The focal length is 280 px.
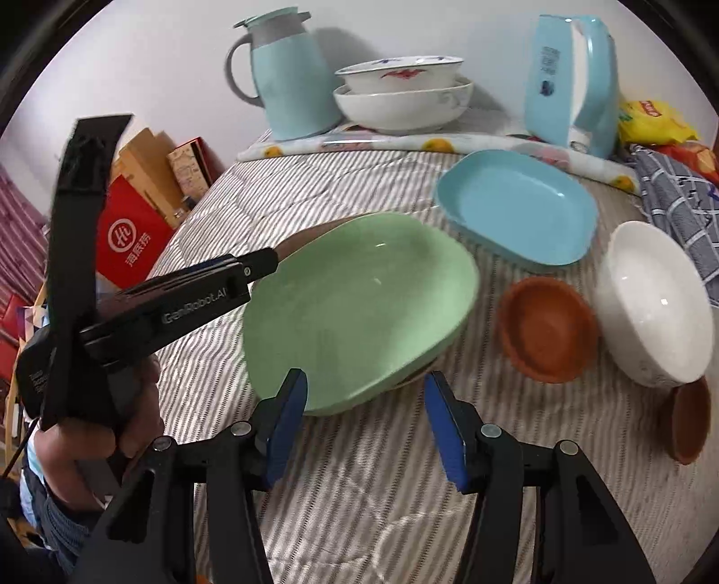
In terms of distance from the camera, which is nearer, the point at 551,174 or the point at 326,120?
the point at 551,174

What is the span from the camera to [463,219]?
0.228 metres

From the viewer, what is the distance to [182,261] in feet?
0.995

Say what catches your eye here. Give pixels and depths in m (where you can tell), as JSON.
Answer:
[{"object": "checked cloth", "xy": [674, 202]}, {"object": "green plate", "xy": [360, 306], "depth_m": 0.181}, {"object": "blue plate", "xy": [517, 211], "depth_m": 0.219}, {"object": "white bowl", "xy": [652, 310]}, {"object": "brown plate", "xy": [310, 236], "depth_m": 0.208}]

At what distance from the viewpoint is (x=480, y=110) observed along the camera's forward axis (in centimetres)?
35.1

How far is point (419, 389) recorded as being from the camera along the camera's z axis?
0.168 m

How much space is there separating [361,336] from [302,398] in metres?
0.074

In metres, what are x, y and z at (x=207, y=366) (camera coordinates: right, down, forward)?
(-0.139, 0.053, 0.212)

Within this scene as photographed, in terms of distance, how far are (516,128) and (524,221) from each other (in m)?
0.227

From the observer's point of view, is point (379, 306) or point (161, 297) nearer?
point (161, 297)

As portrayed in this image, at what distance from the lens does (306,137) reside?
38.2cm

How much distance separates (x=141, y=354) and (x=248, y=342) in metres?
0.091

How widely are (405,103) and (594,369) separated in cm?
31.6

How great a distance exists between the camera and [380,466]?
0.489 feet

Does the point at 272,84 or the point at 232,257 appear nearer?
the point at 232,257

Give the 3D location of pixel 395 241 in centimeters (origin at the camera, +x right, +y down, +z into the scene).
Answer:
(2.1, -4.5, 18.9)

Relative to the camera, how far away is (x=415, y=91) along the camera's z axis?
233mm

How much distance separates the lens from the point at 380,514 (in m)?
0.133
